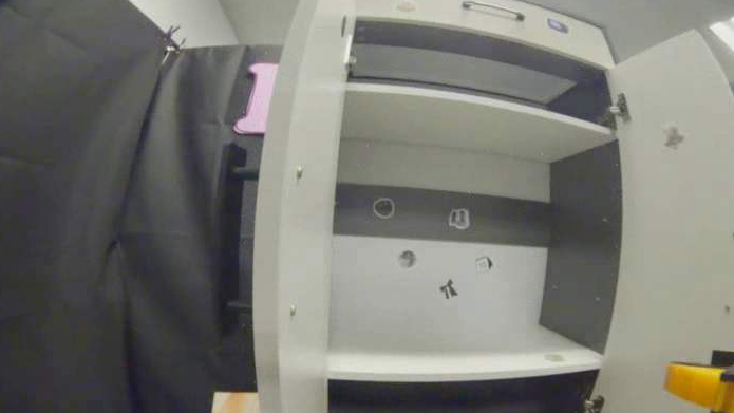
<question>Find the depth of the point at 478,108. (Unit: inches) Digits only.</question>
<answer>20.8</answer>
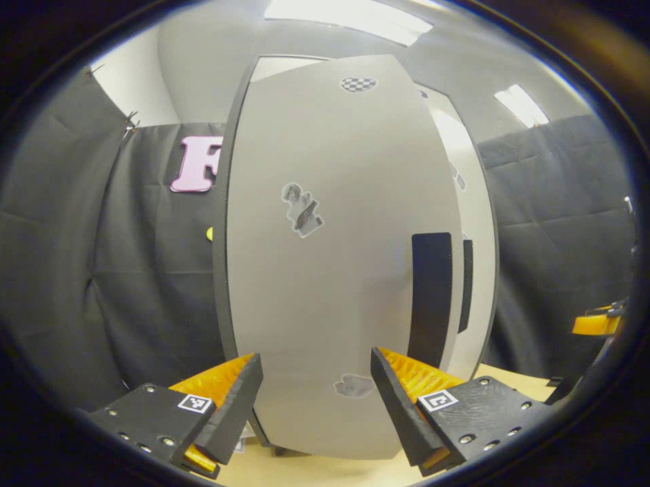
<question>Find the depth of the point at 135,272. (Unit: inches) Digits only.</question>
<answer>25.4</answer>
